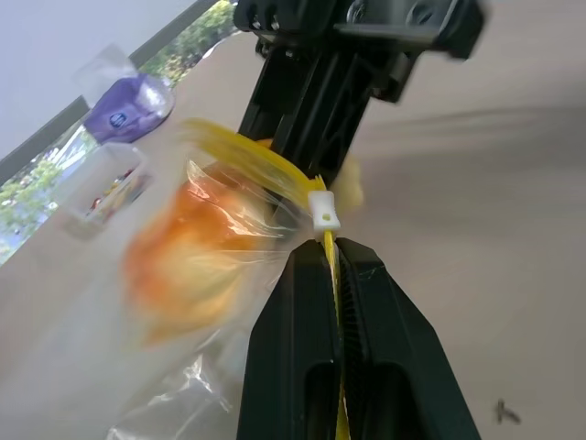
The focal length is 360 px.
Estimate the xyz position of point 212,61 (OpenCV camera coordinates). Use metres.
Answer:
(-0.132, -0.273, 0.602)

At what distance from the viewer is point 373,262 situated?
3.12 inches

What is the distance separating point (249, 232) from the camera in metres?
0.139

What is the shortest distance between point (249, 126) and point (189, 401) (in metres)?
0.119

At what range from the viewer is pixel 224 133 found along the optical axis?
0.126 meters

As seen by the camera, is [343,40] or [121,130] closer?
[343,40]

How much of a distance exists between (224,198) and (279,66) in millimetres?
53

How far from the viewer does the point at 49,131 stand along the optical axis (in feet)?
1.948

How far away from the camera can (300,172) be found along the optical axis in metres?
0.117

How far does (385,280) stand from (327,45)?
0.281ft

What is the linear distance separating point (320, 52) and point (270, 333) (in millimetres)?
97

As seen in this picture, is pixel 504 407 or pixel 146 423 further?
pixel 146 423

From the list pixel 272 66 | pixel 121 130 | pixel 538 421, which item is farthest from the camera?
pixel 121 130

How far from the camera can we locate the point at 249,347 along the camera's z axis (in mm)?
64

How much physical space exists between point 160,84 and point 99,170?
17.4 centimetres

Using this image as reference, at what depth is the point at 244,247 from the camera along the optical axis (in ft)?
0.461

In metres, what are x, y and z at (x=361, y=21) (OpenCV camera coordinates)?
(0.021, -0.064, 0.112)

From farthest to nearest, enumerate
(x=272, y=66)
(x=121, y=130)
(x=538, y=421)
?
(x=121, y=130), (x=272, y=66), (x=538, y=421)

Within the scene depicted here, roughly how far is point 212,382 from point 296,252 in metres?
0.096

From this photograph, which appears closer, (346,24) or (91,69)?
(346,24)

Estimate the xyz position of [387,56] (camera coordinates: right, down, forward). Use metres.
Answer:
(0.034, -0.060, 0.127)

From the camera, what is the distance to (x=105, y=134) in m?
0.493

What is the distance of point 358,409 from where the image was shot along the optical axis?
0.215 feet
